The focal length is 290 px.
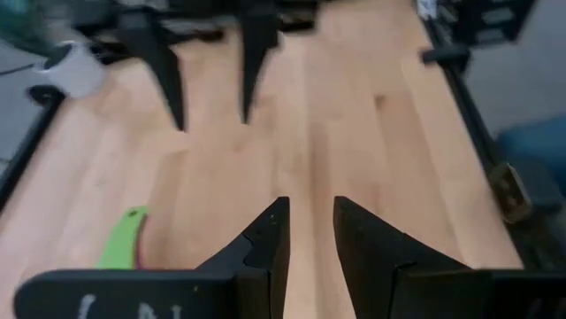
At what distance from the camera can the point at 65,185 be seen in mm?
482

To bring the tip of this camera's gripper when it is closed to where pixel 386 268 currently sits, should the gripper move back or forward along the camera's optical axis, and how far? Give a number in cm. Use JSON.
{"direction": "back", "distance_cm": 4.7}

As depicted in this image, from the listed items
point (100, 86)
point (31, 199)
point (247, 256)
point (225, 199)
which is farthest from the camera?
point (100, 86)

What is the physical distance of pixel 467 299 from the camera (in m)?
0.04

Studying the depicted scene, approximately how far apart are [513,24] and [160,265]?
0.74 meters

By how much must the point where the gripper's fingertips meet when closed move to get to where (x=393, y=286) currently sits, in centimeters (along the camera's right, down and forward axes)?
(1.3, 0.7, -5.0)

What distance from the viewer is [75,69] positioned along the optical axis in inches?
22.61

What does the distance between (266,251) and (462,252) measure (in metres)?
0.28

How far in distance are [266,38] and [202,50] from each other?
0.43 meters

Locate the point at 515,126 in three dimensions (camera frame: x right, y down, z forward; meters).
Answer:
(0.282, -0.044, 0.348)

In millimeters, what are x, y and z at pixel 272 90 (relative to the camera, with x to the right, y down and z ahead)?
(-20, -115, 461)

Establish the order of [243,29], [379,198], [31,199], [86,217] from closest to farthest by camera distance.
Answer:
[243,29], [379,198], [86,217], [31,199]

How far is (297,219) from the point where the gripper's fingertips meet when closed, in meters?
0.23

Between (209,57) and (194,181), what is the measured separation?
28.1 centimetres

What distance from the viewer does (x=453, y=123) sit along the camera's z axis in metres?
0.34

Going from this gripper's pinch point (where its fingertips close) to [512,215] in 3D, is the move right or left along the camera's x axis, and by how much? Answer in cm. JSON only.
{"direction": "right", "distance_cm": 19.4}

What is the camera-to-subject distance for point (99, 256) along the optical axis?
15.19 inches

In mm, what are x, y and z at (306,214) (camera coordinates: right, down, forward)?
(25, 61, 336)

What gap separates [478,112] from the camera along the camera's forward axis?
1.129 feet

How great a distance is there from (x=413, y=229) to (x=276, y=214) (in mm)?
254

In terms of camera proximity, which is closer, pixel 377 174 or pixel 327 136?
pixel 377 174

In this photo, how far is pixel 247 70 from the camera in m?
0.22

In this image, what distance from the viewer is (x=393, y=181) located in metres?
0.33

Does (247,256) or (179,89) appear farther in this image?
(179,89)

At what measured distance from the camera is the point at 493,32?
0.57 meters

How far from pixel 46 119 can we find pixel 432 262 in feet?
2.50

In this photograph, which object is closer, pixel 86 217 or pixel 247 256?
pixel 247 256
